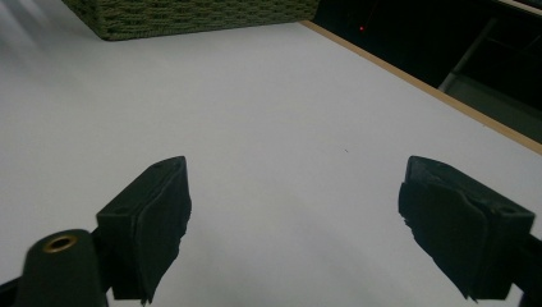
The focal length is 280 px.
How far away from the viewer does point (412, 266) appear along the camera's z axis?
179mm

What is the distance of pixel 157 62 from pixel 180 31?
0.265 feet

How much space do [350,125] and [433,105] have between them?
17.0cm

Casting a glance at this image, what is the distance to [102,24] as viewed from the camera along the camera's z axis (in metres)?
0.283

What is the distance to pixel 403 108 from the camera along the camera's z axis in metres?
0.346

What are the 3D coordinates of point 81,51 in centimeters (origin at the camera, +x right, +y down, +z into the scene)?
(-18.4, -9.9, 26.8)

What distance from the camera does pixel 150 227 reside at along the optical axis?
0.066 metres

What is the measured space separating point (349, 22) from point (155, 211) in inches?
77.79

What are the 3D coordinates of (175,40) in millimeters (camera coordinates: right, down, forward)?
(-114, -136, 332)

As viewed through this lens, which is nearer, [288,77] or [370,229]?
[370,229]

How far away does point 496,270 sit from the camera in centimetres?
6.4

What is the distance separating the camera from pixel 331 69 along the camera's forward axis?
37.8 cm

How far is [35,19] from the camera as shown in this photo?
11.37 inches

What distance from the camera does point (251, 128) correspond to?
0.801ft

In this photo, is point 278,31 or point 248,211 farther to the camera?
point 278,31

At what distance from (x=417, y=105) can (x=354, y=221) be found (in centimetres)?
24.1

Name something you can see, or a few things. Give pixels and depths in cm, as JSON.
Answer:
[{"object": "basket", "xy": [192, 15], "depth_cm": 34.4}]

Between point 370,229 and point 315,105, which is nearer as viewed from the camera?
point 370,229
